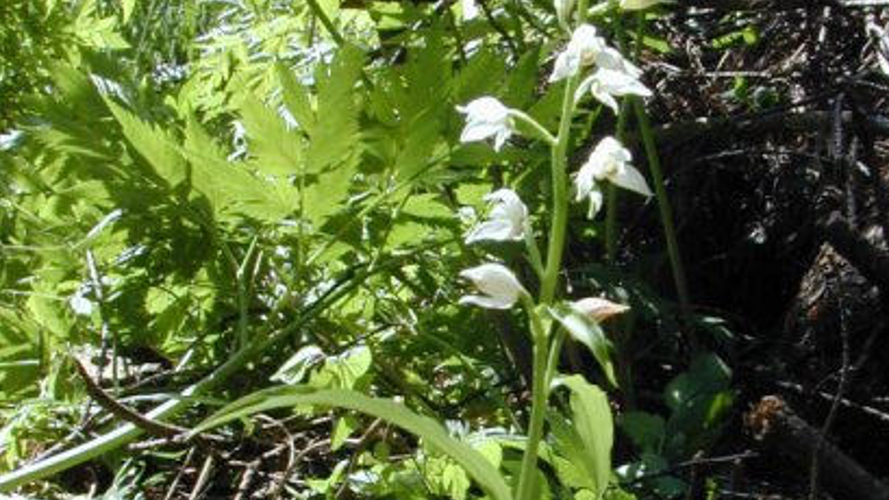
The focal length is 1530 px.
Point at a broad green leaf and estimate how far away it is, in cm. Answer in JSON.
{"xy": [387, 416], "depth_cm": 57.0}
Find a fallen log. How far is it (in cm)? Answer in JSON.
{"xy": [829, 464], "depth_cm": 90.8}
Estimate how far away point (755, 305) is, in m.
1.142
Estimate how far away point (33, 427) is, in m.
1.002
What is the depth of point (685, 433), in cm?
94.0
